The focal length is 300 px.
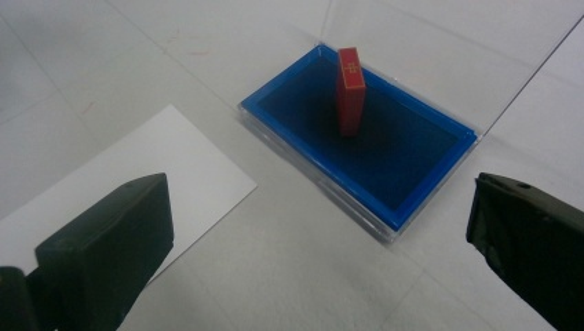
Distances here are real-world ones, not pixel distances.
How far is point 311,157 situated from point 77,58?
0.25 meters

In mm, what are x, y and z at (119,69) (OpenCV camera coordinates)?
(-155, -86, 267)

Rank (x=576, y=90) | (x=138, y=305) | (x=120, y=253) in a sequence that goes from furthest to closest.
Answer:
(x=576, y=90) > (x=138, y=305) > (x=120, y=253)

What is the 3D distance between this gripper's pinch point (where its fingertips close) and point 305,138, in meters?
0.08

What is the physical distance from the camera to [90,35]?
297 mm

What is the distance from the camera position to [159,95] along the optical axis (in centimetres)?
24.6

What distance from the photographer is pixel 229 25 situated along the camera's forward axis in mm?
285

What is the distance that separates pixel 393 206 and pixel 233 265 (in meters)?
0.10

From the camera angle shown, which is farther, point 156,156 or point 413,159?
point 156,156

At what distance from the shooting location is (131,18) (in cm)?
30.5

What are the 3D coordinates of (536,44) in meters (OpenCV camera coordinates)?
(0.196, -0.096, 0.238)

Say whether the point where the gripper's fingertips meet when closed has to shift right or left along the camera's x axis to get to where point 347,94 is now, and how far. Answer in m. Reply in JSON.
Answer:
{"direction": "right", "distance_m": 0.021}

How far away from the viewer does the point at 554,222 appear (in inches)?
2.54

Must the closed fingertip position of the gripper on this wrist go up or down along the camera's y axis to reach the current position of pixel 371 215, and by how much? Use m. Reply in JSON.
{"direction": "down", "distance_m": 0.022}

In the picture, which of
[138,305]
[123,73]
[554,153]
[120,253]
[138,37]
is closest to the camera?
[120,253]

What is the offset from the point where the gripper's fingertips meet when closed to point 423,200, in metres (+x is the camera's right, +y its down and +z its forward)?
(0.065, 0.013, 0.054)

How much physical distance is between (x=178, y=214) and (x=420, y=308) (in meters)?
0.15

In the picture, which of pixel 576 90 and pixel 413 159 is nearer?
pixel 413 159

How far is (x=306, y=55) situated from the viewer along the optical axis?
230mm

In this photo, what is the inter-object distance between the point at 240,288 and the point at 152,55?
0.732ft

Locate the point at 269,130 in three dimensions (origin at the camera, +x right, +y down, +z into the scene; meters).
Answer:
(-0.015, -0.023, 0.203)

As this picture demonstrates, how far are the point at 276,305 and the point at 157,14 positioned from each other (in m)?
0.30

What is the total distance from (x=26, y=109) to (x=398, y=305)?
0.32 meters

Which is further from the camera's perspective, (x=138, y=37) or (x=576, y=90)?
(x=138, y=37)

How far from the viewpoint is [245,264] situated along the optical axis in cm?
17.1

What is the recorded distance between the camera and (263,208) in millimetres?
187

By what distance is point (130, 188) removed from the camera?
0.08 meters
